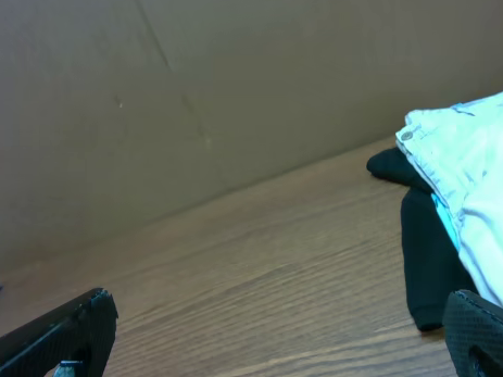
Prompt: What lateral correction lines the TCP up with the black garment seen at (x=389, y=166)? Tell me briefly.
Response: Probably 14.9 centimetres right.

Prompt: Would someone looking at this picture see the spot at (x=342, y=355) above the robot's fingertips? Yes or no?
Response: No.

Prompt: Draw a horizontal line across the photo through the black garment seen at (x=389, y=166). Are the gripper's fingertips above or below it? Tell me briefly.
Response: In the photo, the gripper's fingertips are below the black garment seen at (x=389, y=166).

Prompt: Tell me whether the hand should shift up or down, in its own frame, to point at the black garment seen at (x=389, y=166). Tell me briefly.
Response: It's down in the gripper's frame.

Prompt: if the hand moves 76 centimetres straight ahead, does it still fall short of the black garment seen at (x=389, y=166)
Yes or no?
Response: No.

